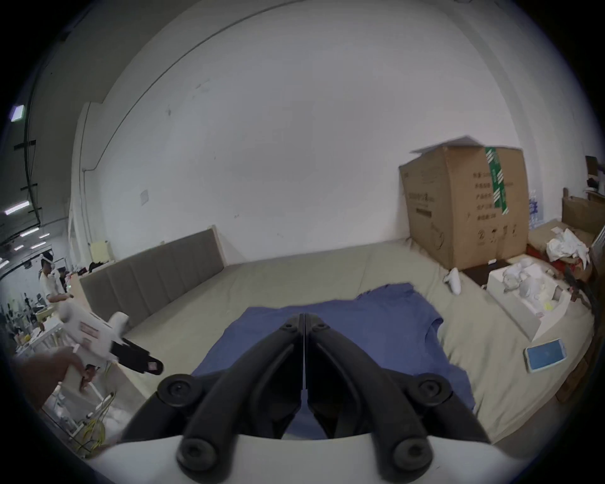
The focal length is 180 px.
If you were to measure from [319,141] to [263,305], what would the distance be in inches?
41.99

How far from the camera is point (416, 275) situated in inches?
24.43

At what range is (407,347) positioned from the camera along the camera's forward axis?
326mm

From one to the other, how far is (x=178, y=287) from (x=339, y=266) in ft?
3.364

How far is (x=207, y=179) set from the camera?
136.3 centimetres

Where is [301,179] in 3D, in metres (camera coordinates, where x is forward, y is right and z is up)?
(1.199, -0.008, 0.438)

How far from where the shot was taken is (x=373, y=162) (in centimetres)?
105.7

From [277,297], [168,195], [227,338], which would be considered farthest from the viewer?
[168,195]

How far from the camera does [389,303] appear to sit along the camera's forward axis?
508 millimetres

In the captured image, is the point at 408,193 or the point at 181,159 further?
the point at 181,159

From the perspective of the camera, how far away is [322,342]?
76 mm

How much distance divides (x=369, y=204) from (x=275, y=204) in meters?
0.668

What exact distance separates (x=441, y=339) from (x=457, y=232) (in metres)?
0.422

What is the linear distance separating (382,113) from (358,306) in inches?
47.77

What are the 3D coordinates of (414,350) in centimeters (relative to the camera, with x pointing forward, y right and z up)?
(31.0, 25.7, -24.9)

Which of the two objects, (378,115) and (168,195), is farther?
(168,195)

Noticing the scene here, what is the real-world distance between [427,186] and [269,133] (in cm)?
109.7

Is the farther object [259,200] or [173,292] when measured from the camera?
[259,200]

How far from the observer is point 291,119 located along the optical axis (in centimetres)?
109.3

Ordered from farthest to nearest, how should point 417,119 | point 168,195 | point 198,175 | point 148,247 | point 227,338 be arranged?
point 148,247 → point 168,195 → point 198,175 → point 417,119 → point 227,338

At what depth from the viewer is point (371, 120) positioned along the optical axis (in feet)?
3.196

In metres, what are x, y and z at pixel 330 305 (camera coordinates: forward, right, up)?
(0.590, 0.096, -0.219)

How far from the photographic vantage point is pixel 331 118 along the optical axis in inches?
40.68
